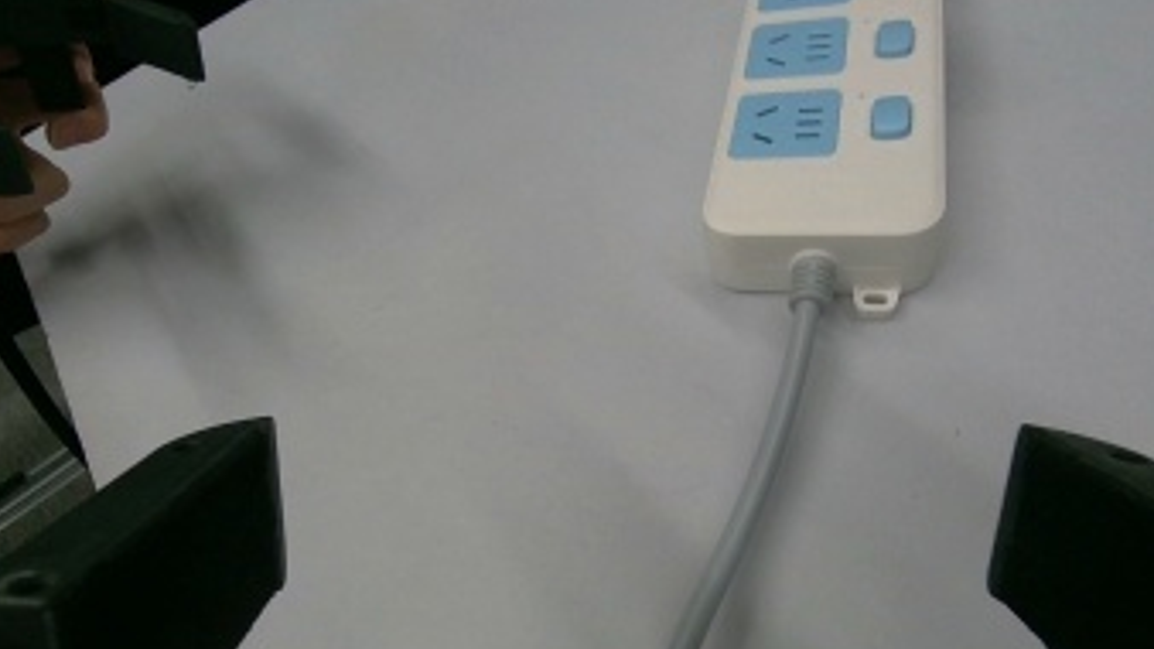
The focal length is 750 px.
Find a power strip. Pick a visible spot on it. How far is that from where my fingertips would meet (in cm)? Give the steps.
Where the fingertips would meet: pixel (617, 429), depth: about 11.2 cm
Power strip: pixel (827, 165), depth: about 23.2 cm
Forward = object depth - fingertip depth = 23.2 - 11.2 = 12.0 cm
Right of the fingertips: about 7.5 cm
Down from the fingertips: about -7.5 cm
Distance = sqrt(forward^2 + right^2 + down^2) = sqrt(12.0^2 + 7.5^2 + (-7.5)^2) = 16.0 cm
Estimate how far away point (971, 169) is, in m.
0.25
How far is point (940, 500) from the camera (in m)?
0.19
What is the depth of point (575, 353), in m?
0.26
